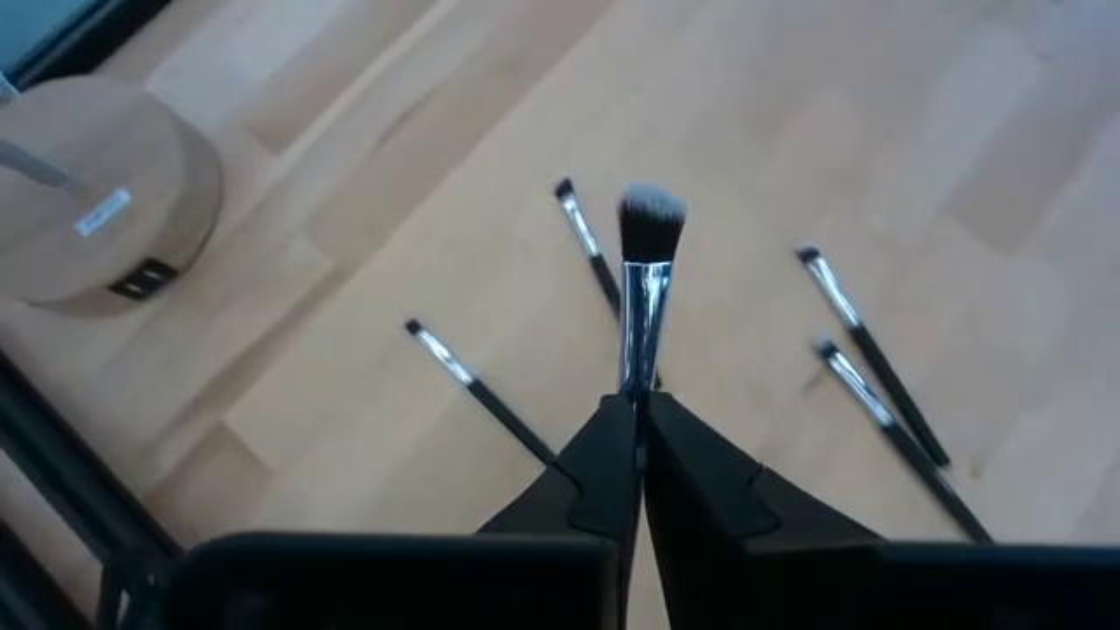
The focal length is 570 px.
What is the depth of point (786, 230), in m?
0.323
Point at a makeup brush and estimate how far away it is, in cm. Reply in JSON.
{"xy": [807, 251], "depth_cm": 31.7}
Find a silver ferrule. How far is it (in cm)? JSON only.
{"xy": [426, 338], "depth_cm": 31.4}
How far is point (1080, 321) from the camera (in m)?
0.303
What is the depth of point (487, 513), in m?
0.291
